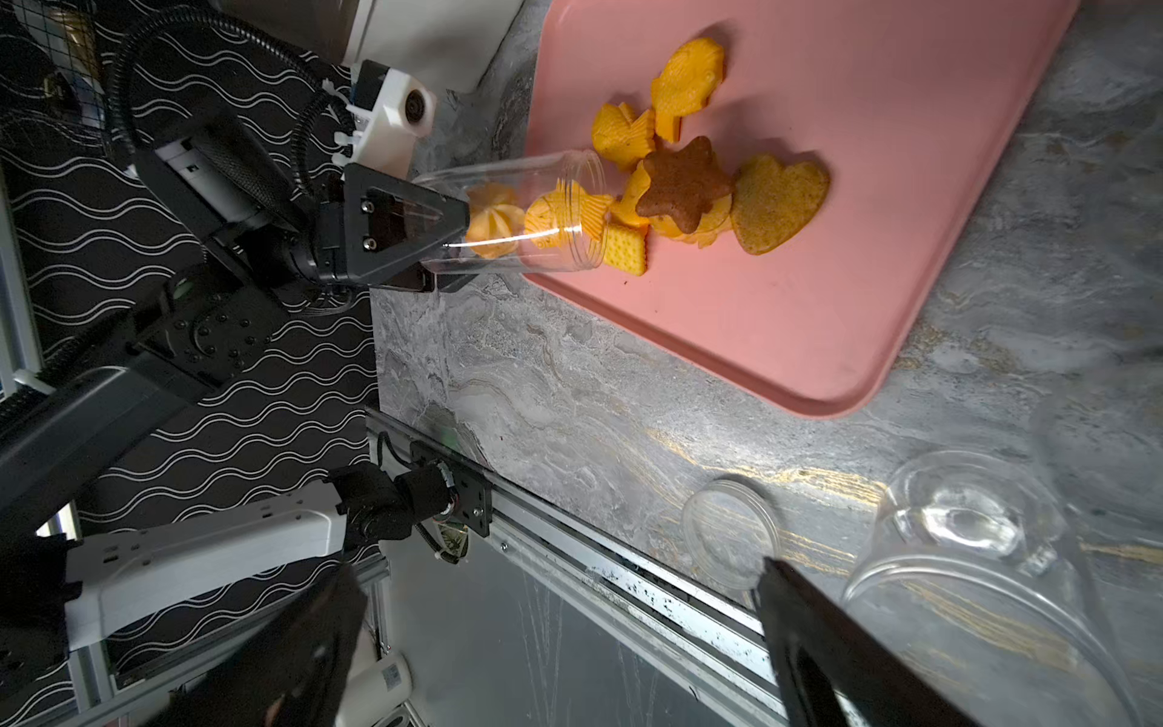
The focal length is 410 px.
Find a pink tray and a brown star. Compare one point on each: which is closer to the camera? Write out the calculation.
Pink tray: at (890, 86), depth ~ 19.7 cm
Brown star: at (688, 180), depth ~ 23.1 cm
Compare the depths: 19.7 < 23.1
Closer to the camera: pink tray
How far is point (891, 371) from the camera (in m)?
0.212
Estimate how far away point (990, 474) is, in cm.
19.1
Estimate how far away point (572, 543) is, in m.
0.407
